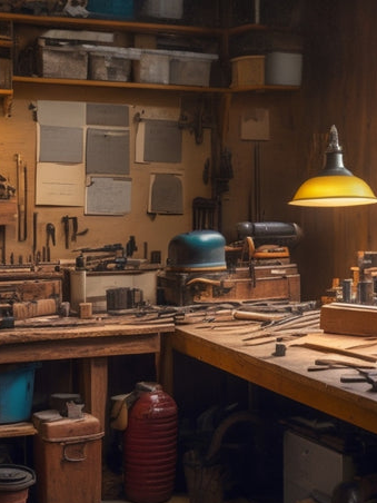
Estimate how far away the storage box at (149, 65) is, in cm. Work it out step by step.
Opposite edges: (133, 66), (170, 66)
True size ≈ 21.5 cm
Size in the image = 170 - 133 = 37 px
Focal length ≈ 1030 px
Depth = focal length × true size / size in the image = 1030 × 21.5 / 37 = 598.5 cm
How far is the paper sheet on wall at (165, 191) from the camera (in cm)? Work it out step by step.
Opposite edges: (165, 172), (165, 215)
True size ≈ 26.2 cm
Size in the image = 215 - 172 = 43 px
Depth = focal length × true size / size in the image = 1030 × 26.2 / 43 = 627.6 cm
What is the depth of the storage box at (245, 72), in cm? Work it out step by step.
Opposite edges: (231, 72), (265, 72)
True size ≈ 20.5 cm
Size in the image = 265 - 231 = 34 px
Depth = focal length × true size / size in the image = 1030 × 20.5 / 34 = 621.0 cm
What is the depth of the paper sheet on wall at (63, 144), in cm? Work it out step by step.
Opposite edges: (37, 143), (84, 143)
True size ≈ 27.7 cm
Size in the image = 84 - 37 = 47 px
Depth = focal length × true size / size in the image = 1030 × 27.7 / 47 = 607.0 cm
